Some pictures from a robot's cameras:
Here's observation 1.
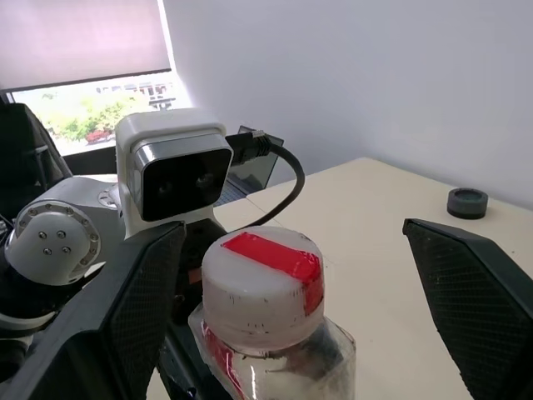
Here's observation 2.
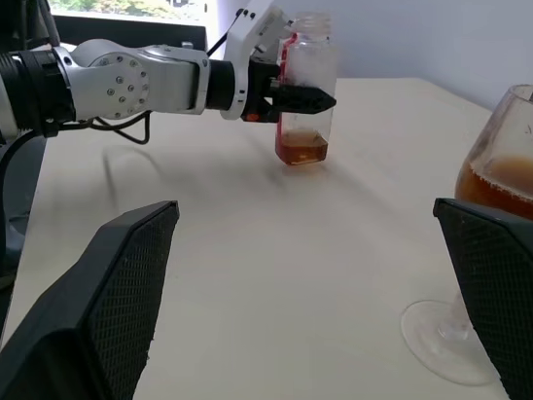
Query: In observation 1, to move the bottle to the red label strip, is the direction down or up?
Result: up
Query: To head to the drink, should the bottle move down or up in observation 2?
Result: down
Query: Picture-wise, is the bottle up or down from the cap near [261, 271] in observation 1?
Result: down
